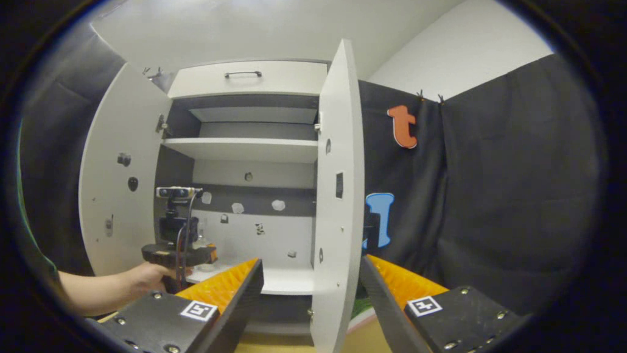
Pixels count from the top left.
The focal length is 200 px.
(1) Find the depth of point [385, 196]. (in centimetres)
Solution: Roughly 89.4 cm from the viewpoint.
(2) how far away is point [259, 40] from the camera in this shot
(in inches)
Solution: 66.5 in or so.
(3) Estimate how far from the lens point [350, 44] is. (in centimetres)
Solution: I'd estimate 27.6 cm.
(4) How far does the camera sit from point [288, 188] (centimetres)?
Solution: I'd say 74.8 cm.
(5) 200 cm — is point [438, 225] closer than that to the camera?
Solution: Yes.
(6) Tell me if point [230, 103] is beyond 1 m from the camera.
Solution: No.
